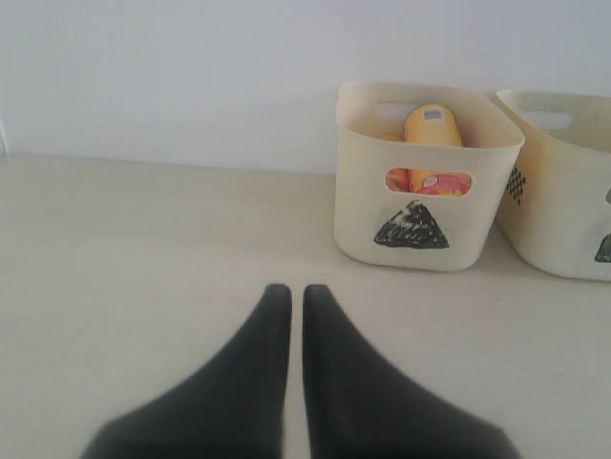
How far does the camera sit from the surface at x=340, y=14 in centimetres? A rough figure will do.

59 cm

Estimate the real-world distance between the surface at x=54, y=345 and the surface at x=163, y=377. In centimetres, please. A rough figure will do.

10 cm

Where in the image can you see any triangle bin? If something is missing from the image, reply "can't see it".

x=410, y=230

